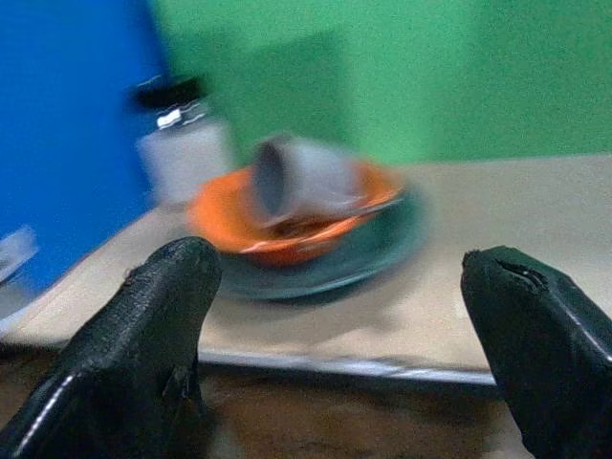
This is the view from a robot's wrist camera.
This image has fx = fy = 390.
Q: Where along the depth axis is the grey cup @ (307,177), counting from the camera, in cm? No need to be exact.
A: 33
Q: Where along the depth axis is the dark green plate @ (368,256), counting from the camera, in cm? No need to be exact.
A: 33
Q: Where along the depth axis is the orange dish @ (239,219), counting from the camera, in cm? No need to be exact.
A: 40
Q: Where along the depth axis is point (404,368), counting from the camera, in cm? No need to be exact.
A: 25
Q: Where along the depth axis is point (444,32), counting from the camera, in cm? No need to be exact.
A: 43
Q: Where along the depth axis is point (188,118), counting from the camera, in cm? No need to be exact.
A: 47
